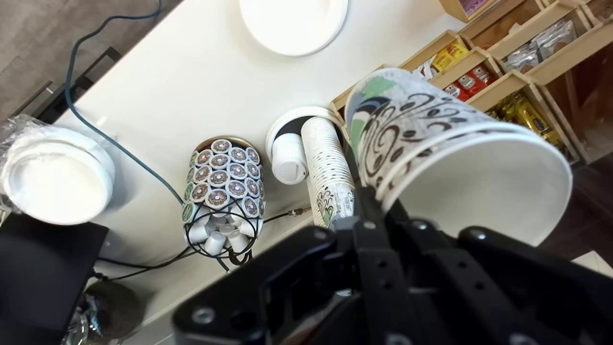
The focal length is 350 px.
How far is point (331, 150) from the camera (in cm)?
77.5
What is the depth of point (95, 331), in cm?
112.3
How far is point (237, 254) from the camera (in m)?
0.843
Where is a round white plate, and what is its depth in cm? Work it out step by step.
Position in the image: (294, 27)
Opposite edges: (247, 28), (340, 28)
Size in the image = 340 - 247 = 93 px
Physical size ≈ 20.7 cm
Distance from the camera = focal length * physical size / size in the image = 350 * 20.7 / 93 = 77.9 cm
